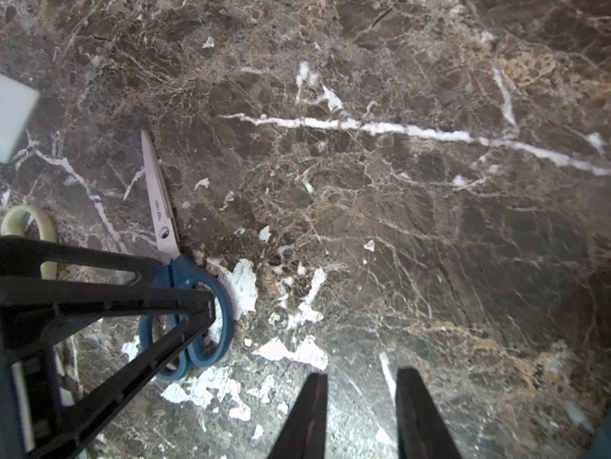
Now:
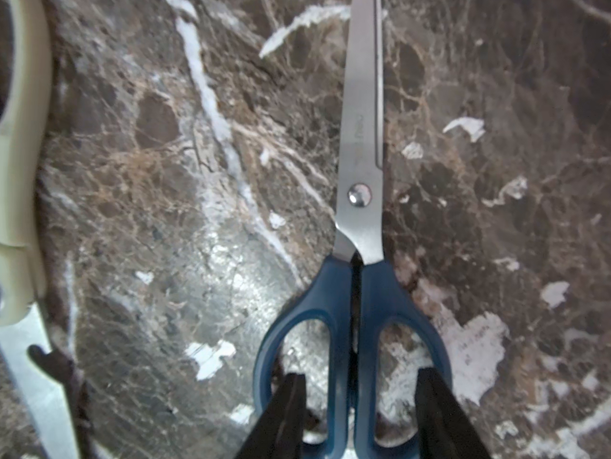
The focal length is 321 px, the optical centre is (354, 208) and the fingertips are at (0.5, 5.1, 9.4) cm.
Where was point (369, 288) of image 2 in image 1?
[176, 275]
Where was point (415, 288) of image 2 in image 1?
[206, 264]
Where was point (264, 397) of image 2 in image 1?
[147, 342]
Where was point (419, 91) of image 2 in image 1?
[181, 180]
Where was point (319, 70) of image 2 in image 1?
[143, 193]
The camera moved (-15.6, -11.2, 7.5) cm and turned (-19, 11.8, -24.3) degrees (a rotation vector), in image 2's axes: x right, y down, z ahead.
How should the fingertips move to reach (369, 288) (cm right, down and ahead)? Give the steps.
In image 1: (176, 275)
Lens distortion: small
Corrected for the turn = (176, 275) rotated by (19, -11.8, 24.3) degrees = (81, 62)
Disparity in x = 81 - 369 = -288 px
Pixels from centre = 81 - 354 = -273 px
Depth = (focal length * move right - pixels from centre * move ahead) / disparity = (321 * (-15.6) - (-273) * 7.5) / (-288) = (-5007.6 - (-2047.5)) / (-288) = -2960.1 / (-288) = 10.3 cm
Right of the camera: about 0.5 cm
Down from the camera: about 2.4 cm
From the fingertips = (right, down, depth) - fingertips = (0.5, 2.4, 10.3) - (0.5, 5.1, 9.4) = (0.0, -2.7, 0.9) cm
Is that point where the fingertips would close? no
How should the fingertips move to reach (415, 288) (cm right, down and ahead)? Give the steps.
In image 1: (206, 264)
Lens distortion: small
Corrected for the turn = (206, 264) rotated by (19, -11.8, 24.3) degrees = (123, 66)
Disparity in x = 123 - 415 = -292 px
Pixels from centre = 123 - 354 = -231 px
Depth = (focal length * move right - pixels from centre * move ahead) / disparity = (321 * (-15.6) - (-231) * 7.5) / (-292) = (-5007.6 - (-1732.5)) / (-292) = -3275.1 / (-292) = 11.2 cm
Right of the camera: about 2.1 cm
Down from the camera: about 2.6 cm
From the fingertips = (right, down, depth) - fingertips = (2.1, 2.6, 11.2) - (0.5, 5.1, 9.4) = (1.6, -2.5, 1.8) cm
Is that point where the fingertips would close? no
